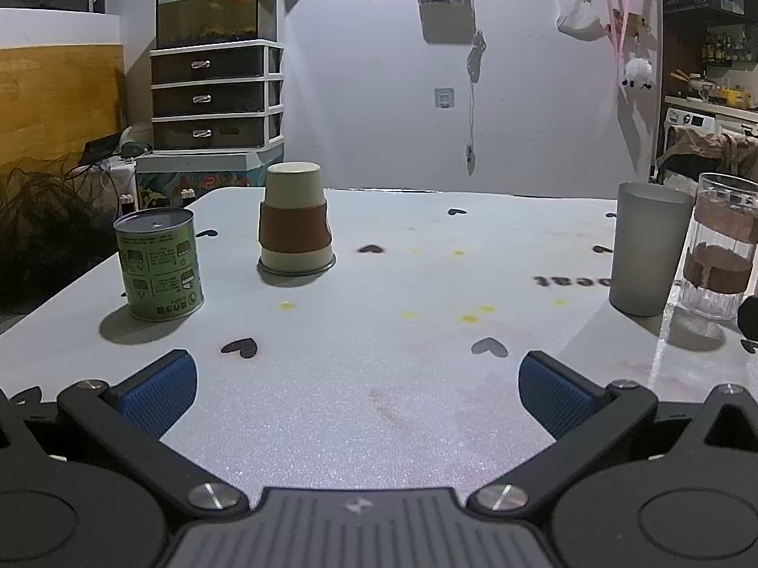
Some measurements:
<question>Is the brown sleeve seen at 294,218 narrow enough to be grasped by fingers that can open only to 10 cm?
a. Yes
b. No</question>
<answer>a. Yes</answer>
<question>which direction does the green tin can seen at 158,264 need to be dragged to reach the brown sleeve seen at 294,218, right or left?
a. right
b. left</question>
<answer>a. right</answer>
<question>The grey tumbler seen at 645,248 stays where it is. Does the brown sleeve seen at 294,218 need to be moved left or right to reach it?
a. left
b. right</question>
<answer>b. right</answer>
